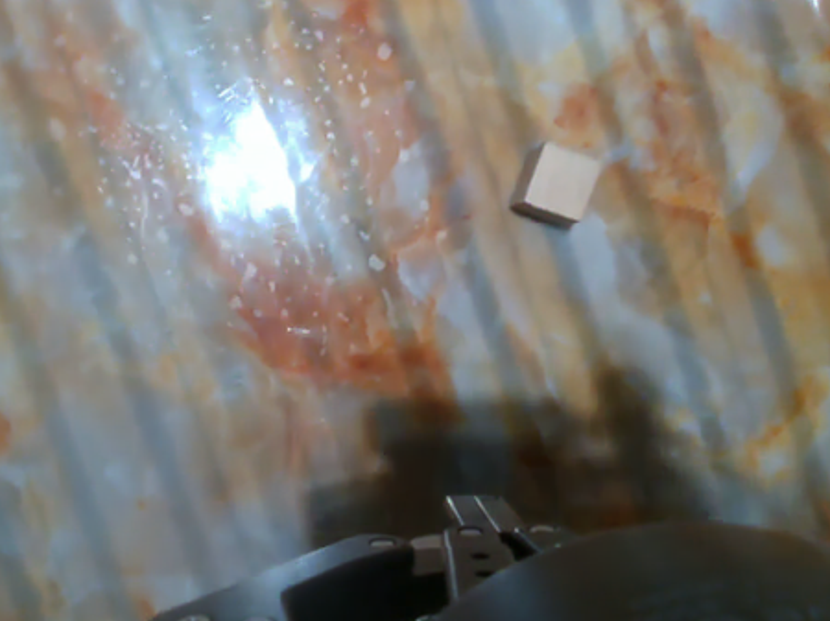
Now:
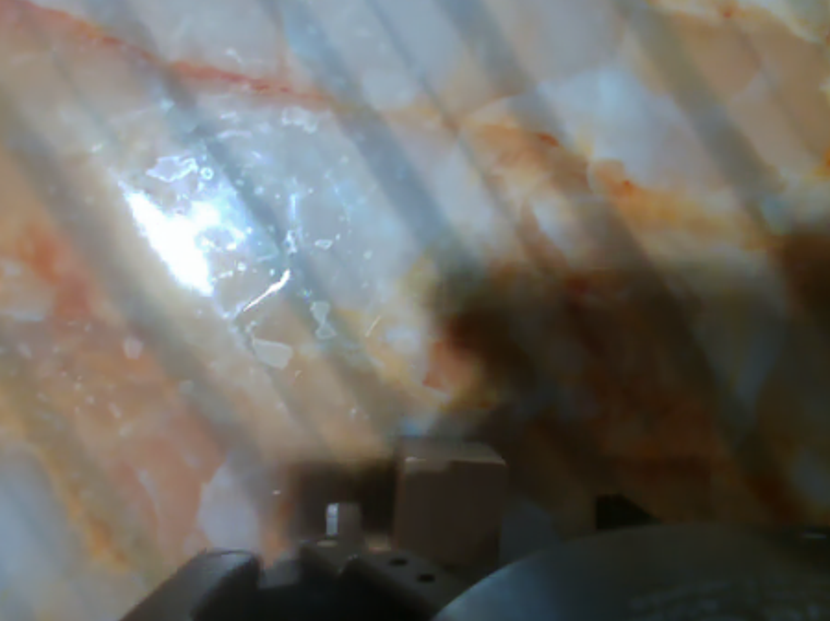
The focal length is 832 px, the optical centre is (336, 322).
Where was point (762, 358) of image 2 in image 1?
[759, 161]
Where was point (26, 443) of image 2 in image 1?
[303, 91]
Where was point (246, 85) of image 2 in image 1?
out of view
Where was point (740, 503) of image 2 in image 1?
[723, 248]
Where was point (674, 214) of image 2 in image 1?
[729, 58]
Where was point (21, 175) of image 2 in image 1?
out of view
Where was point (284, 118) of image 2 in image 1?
out of view
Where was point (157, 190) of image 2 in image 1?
out of view
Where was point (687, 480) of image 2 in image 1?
[695, 224]
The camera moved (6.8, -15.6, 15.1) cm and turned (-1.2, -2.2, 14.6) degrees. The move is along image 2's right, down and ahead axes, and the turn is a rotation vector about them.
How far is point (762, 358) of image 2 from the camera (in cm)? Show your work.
Match in image 1: (759, 161)
Lens distortion: small
Corrected for the turn = (759, 161) rotated by (1.2, 2.2, -14.6) degrees = (744, 31)
Parallax in y = 31 - 358 = -327 px
Pixels from centre = 31 - 322 = -291 px
Depth = (focal length × move down - pixels from centre × move ahead) / parallax = (832 × (-15.6) - (-291) × 15.1) / (-327) = (-12979.2 - (-4394.1)) / (-327) = -8585.1 / (-327) = 26.3 cm
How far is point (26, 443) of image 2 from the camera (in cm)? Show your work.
Match in image 1: (303, 91)
Lens distortion: small
Corrected for the turn = (303, 91) rotated by (1.2, 2.2, -14.6) degrees = (275, 85)
Parallax in y = 85 - 443 = -358 px
Pixels from centre = 85 - 322 = -237 px
Depth = (focal length × move down - pixels from centre × move ahead) / parallax = (832 × (-15.6) - (-237) × 15.1) / (-358) = (-12979.2 - (-3578.7)) / (-358) = -9400.5 / (-358) = 26.3 cm
